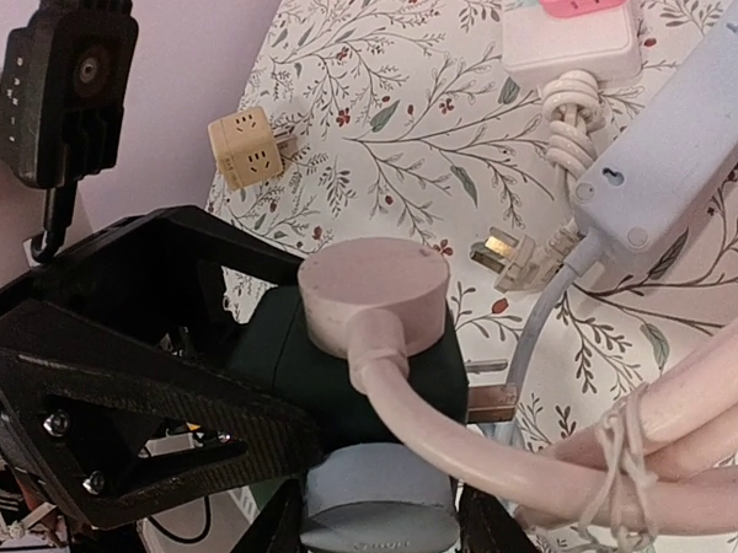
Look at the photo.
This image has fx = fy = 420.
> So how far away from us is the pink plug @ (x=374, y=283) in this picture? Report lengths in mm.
Roughly 93 mm.
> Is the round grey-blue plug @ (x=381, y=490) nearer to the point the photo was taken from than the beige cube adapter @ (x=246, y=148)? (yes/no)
Yes
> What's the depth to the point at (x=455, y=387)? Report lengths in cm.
Looks like 9.0 cm.
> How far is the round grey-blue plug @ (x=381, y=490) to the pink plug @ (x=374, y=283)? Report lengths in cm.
roughly 4.4 cm
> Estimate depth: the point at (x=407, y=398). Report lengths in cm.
Maybe 6.9 cm.
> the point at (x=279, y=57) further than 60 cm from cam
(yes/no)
No
